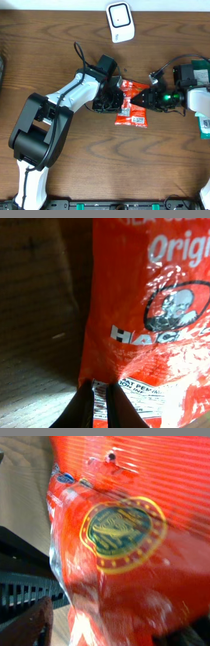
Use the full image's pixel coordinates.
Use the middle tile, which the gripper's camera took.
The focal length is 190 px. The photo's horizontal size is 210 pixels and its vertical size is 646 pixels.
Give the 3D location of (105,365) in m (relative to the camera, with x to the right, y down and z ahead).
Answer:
(0.000, 0.019, 0.085)

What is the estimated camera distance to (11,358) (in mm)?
72

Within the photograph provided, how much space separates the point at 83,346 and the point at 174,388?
67 millimetres

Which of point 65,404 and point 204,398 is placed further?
point 204,398

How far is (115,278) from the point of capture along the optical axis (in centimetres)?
6.4

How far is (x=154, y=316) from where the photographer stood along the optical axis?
0.233 feet

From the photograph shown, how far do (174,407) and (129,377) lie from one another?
2.17 inches

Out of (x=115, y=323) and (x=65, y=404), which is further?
(x=65, y=404)

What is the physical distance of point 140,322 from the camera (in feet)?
0.233

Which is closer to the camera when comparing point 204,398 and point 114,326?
point 114,326

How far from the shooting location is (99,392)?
0.091 meters

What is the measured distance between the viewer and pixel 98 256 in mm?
65

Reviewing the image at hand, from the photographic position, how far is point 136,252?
0.057 m

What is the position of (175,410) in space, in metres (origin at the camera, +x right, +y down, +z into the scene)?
(0.047, 0.059, 0.128)

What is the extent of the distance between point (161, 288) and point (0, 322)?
0.187ft

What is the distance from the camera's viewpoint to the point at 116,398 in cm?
7.3

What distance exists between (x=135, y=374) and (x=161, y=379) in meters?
0.019
